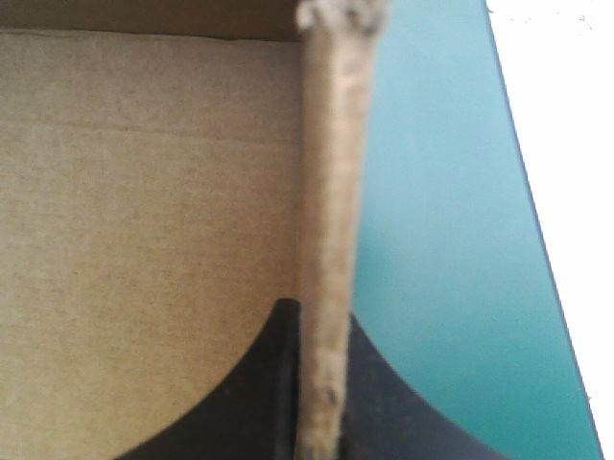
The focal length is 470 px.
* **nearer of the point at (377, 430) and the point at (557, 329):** the point at (377, 430)
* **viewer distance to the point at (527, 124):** 221 mm
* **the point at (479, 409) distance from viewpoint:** 224 mm
